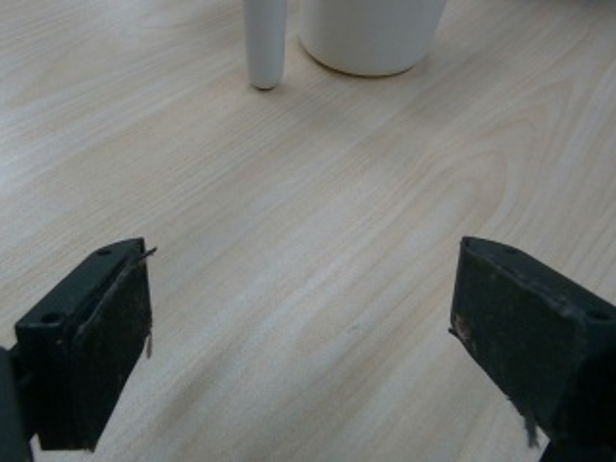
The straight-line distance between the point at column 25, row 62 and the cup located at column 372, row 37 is 17.7 cm.
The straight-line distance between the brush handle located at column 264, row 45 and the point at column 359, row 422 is 15.2 cm.
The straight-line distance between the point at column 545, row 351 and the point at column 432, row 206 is 10.1 cm.
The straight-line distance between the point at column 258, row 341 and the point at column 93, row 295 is 6.8 cm.
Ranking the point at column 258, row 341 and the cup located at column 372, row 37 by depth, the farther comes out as the cup located at column 372, row 37.
